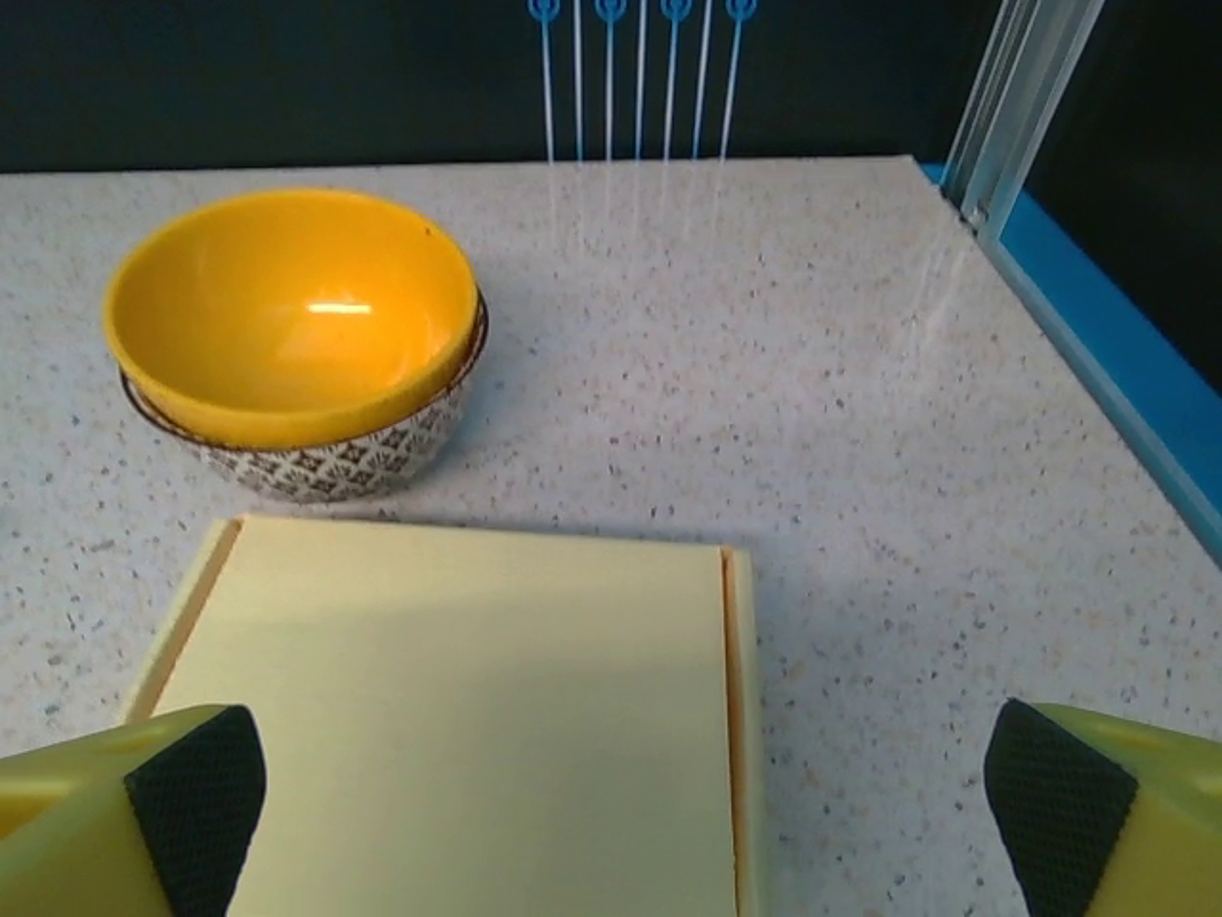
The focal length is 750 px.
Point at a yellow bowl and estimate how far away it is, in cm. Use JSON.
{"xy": [298, 316], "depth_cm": 27.8}
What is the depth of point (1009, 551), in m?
0.27
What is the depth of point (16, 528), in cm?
26.5
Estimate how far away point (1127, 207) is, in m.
0.39
